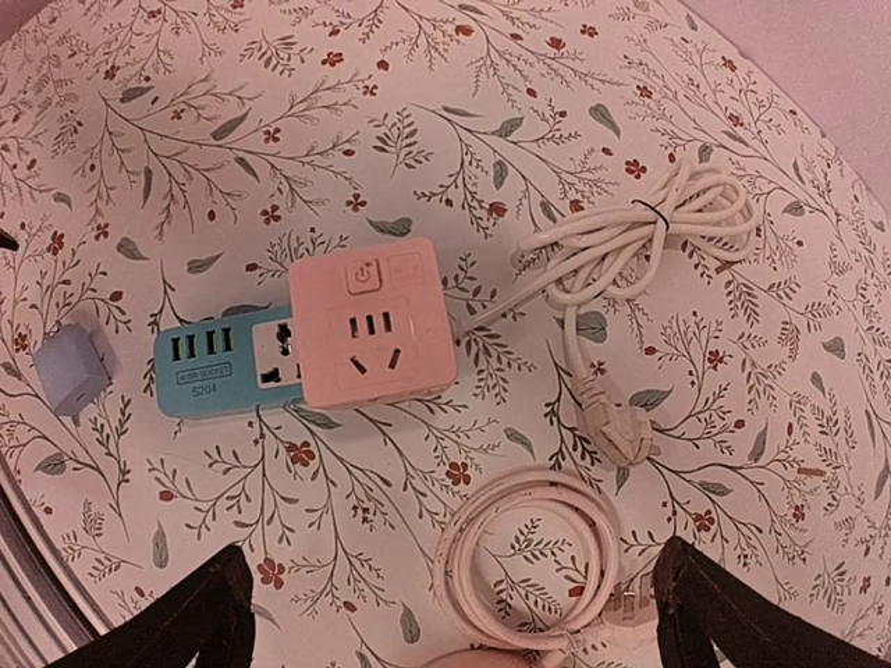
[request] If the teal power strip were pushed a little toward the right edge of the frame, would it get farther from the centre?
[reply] no
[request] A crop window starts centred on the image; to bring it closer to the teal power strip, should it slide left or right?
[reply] left
